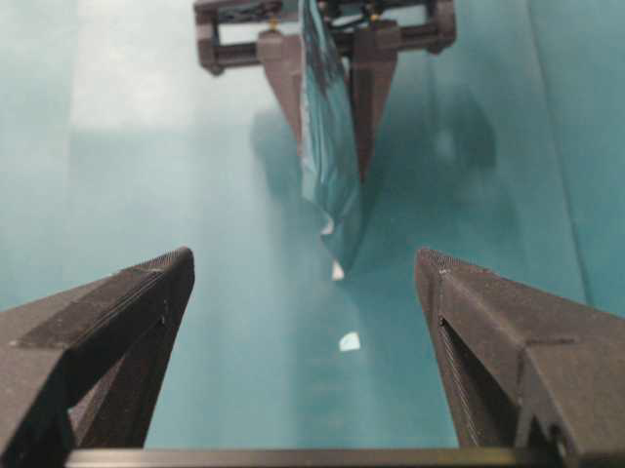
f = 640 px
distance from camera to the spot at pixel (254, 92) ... 45.2 centimetres
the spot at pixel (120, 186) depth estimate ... 43.8 centimetres
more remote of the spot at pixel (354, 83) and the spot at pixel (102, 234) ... the spot at pixel (102, 234)
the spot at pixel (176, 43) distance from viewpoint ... 46.6 centimetres
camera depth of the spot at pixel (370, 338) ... 40.0 centimetres
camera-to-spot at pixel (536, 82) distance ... 44.2 centimetres
